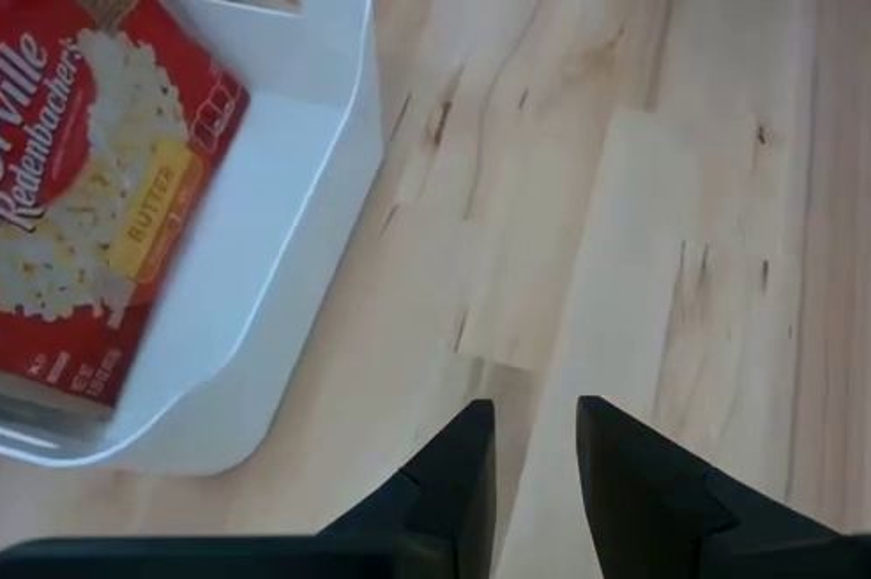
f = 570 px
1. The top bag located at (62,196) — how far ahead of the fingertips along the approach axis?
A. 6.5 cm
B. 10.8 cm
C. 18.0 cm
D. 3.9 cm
B. 10.8 cm
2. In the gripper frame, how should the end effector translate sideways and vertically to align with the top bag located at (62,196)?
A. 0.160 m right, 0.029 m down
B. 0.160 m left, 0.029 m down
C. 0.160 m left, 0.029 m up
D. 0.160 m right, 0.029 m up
C. 0.160 m left, 0.029 m up
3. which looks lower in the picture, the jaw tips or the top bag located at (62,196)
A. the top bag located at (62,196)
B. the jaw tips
B. the jaw tips
